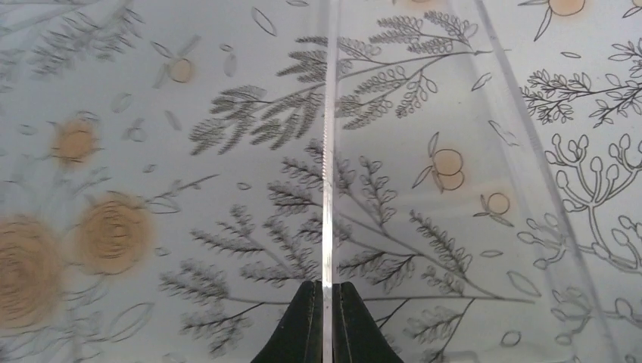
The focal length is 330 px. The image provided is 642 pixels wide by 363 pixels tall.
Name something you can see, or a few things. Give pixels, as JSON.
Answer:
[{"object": "thin clear sheet", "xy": [328, 189]}]

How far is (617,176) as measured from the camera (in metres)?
0.101

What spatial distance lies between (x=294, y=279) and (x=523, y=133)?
0.088 metres

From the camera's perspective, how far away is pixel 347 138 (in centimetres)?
11.1

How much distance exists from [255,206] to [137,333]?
6.2 centimetres

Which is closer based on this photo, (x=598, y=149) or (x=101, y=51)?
(x=598, y=149)

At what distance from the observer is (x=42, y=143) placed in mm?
123

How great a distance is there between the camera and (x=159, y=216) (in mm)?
116

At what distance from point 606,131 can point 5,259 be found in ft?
0.701

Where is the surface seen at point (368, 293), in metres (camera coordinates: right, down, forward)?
(0.015, 0.037, 0.106)

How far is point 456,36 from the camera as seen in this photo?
0.358 ft

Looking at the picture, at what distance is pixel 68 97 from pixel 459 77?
0.469ft

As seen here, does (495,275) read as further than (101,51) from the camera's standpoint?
No

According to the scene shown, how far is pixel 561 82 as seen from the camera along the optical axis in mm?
105

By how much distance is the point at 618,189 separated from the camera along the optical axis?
101 millimetres

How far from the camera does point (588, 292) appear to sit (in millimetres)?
99

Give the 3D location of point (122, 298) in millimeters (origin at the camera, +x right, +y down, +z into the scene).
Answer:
(-71, 42, 116)
